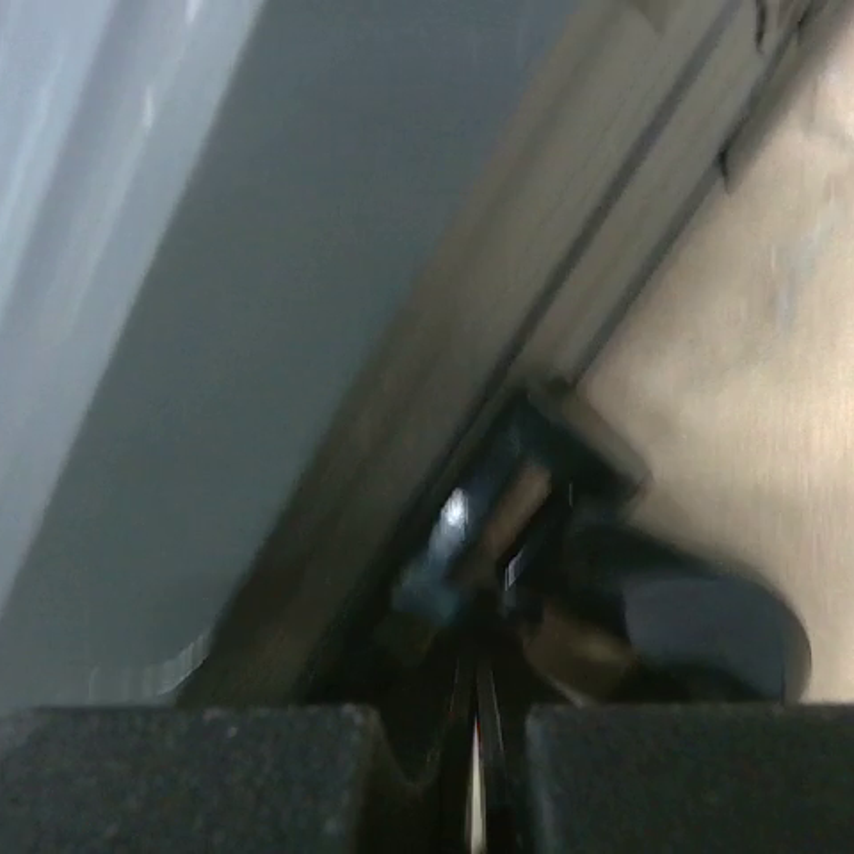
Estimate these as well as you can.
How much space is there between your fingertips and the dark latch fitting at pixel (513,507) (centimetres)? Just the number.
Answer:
5.3
